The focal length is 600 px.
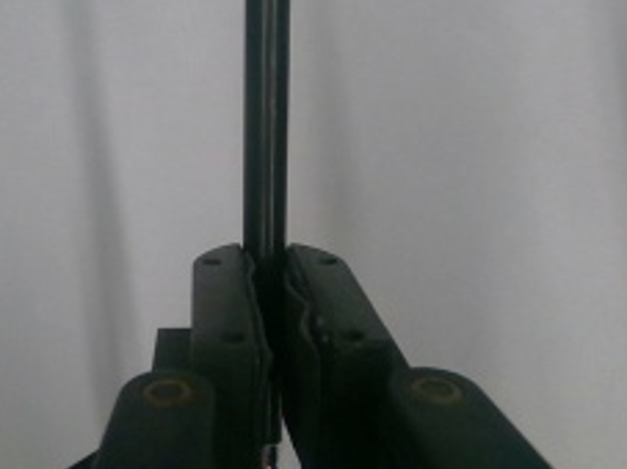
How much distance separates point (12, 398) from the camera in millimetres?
166

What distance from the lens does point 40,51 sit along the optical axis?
168 mm

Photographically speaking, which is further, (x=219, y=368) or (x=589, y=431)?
(x=589, y=431)

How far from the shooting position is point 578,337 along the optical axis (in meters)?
0.20

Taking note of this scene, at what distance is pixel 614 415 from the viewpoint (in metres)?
0.21

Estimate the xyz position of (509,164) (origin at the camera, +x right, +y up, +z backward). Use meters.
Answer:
(0.059, 0.021, -0.198)

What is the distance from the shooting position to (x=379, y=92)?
0.19 metres

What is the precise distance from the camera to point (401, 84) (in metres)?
0.19

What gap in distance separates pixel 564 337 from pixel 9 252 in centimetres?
17.3

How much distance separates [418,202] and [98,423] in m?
0.12

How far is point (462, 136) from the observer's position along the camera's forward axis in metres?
0.20

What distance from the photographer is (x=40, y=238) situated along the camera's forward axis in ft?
0.55

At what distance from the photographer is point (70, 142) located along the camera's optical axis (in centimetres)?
17.0

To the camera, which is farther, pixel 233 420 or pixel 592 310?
pixel 592 310

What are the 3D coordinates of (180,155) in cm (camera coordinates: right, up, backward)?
(-4.0, 2.4, -17.7)

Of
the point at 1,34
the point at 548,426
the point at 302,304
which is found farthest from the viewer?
the point at 548,426

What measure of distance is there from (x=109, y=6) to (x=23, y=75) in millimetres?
33

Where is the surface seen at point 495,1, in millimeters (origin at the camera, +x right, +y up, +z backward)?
(54, 71, -197)

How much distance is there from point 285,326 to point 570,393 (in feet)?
0.48

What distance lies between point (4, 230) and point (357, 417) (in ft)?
0.44

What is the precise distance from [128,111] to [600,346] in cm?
16.4

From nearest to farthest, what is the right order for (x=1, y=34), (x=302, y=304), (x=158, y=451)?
1. (x=158, y=451)
2. (x=302, y=304)
3. (x=1, y=34)
